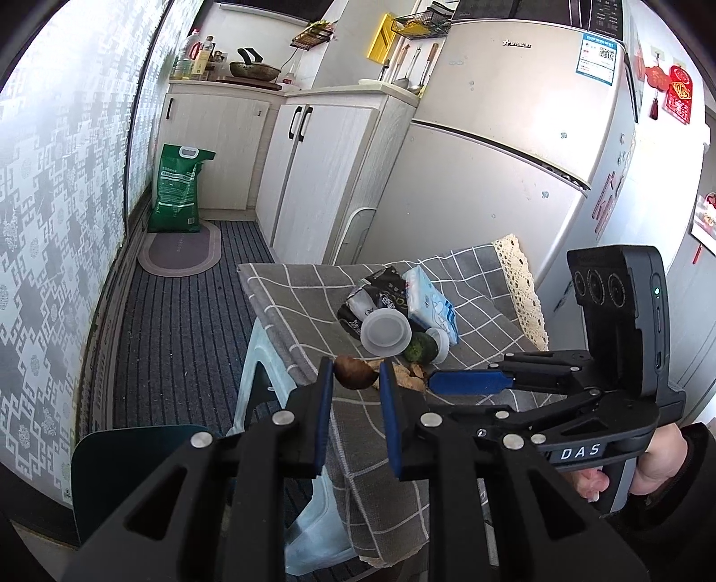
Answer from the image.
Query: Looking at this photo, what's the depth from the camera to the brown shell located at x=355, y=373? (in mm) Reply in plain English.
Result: Roughly 114 mm.
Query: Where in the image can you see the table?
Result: x=286, y=287
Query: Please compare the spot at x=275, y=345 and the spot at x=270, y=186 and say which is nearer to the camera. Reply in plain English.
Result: Going with the spot at x=275, y=345.
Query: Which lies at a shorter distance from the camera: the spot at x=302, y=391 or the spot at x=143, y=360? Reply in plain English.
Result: The spot at x=302, y=391, it seems.
